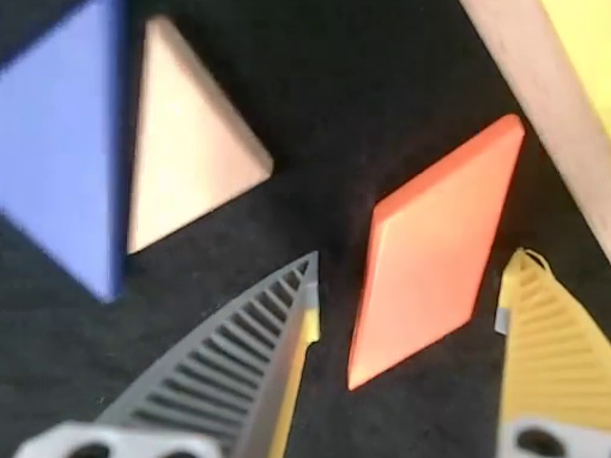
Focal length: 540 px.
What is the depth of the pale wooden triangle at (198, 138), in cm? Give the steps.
Real span ≈ 2.2 cm
Edge pixels: (135, 133), (261, 143)
Span in the image = √((261 − 135)² + (143 − 133)²) = 126 px
Depth = focal length × real span ÷ span in the image = 540 × 2.2 ÷ 126 = 9.4 cm
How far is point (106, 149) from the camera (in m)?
0.097
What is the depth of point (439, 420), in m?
0.146
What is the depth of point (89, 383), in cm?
13.4
